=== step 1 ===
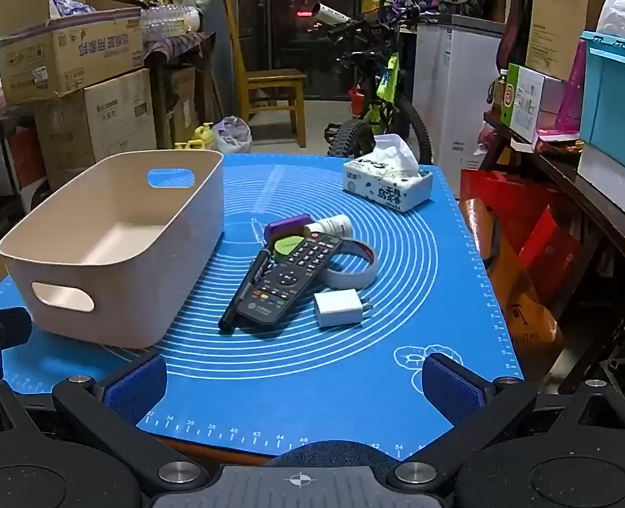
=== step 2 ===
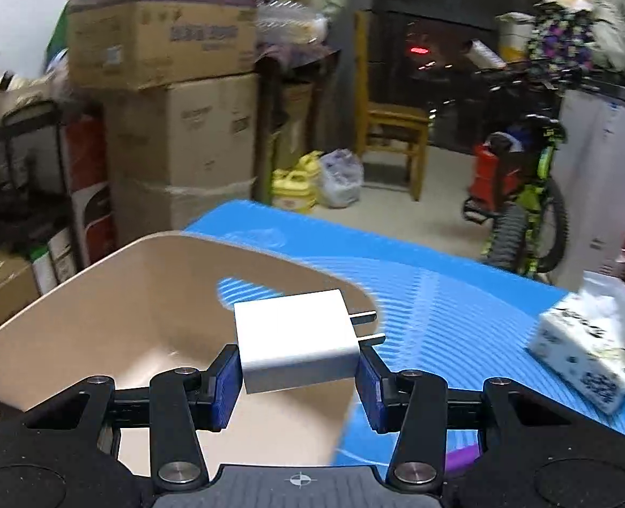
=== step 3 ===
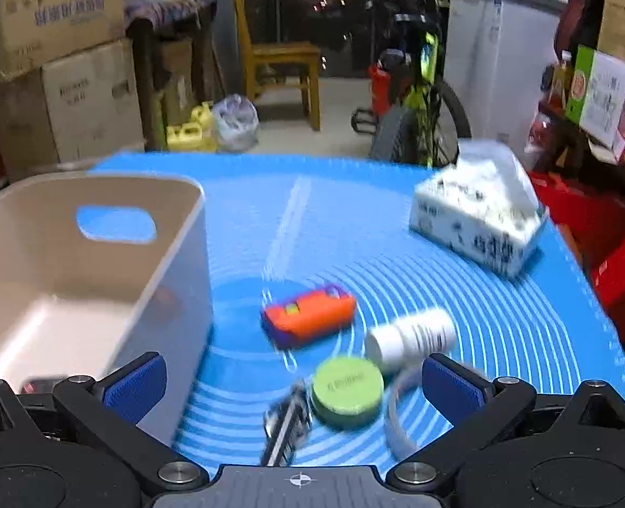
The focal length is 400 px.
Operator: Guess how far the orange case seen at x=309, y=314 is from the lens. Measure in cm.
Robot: About 30.5 centimetres.
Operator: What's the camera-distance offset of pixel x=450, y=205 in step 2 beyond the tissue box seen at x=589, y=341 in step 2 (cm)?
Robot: About 171.4 centimetres.
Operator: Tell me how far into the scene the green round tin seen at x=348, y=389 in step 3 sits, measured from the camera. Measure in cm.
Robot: About 25.0 centimetres.
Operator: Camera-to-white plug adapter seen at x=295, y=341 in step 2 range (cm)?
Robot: About 12.7 centimetres.
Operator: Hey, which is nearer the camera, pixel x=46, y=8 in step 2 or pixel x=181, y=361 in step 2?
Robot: Pixel x=181, y=361 in step 2.
